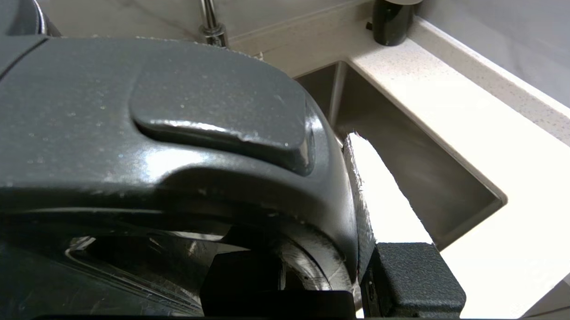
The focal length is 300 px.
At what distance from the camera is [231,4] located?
490mm

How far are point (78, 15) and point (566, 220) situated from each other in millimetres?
718

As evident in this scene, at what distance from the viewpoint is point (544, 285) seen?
36.8cm

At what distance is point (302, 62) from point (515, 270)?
489mm

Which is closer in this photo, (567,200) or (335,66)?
(567,200)

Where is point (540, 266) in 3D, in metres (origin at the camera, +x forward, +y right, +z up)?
(0.383, 0.332, -0.138)

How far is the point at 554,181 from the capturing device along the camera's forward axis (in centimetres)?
46.0

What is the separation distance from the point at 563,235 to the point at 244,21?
0.583 m

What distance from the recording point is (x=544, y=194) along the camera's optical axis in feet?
1.472

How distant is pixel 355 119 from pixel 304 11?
242mm

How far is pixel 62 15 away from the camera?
0.375 meters

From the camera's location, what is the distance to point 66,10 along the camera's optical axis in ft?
1.221

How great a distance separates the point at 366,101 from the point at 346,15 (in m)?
0.200

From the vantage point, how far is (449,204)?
506 mm

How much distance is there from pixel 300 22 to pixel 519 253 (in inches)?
20.73

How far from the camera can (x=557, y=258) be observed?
0.390 m

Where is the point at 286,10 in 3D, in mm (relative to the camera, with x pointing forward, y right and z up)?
(561, 3, 277)

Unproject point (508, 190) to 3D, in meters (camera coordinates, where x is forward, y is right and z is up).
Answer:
(0.455, 0.342, -0.047)

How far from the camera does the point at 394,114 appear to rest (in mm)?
573
